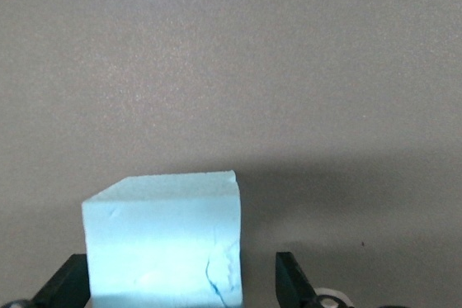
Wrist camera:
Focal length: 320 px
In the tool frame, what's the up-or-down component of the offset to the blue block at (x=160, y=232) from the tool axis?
0.040 m up
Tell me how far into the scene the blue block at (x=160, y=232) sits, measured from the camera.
0.109 m
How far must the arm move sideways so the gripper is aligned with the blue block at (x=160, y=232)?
0.005 m to the left
